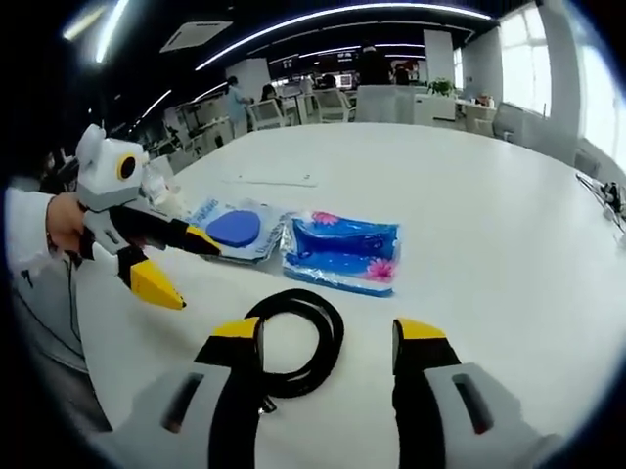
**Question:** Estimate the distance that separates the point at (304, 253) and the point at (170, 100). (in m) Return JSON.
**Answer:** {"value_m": 5.999}

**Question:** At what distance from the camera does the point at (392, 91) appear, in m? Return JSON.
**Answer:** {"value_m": 1.157}

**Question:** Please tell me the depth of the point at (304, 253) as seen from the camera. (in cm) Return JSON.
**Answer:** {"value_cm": 24.9}

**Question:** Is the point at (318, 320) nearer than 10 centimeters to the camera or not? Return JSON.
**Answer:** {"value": false}

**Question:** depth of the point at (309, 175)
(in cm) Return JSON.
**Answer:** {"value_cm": 44.0}

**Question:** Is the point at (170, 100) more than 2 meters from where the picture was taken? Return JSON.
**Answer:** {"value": true}

